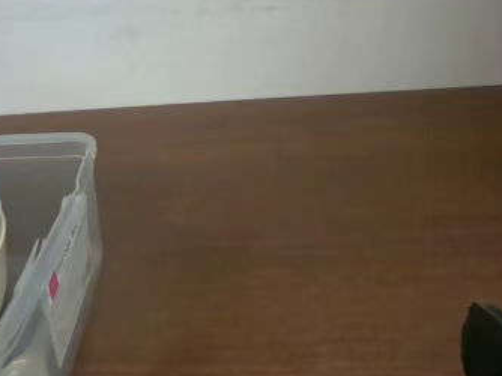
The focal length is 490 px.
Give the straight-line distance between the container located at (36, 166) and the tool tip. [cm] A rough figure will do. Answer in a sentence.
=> The gap from the gripper tips to the container located at (36, 166) is around 27 cm.
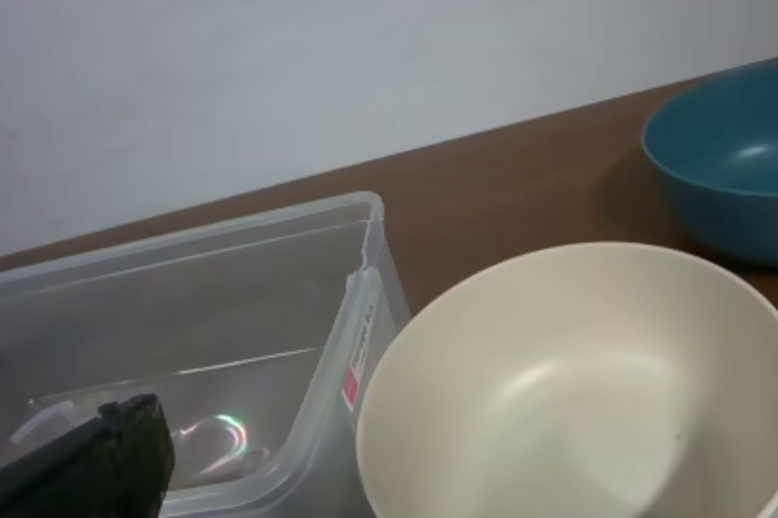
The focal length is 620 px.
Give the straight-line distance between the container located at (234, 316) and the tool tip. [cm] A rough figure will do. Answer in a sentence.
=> The gap from the gripper tips to the container located at (234, 316) is around 34 cm.
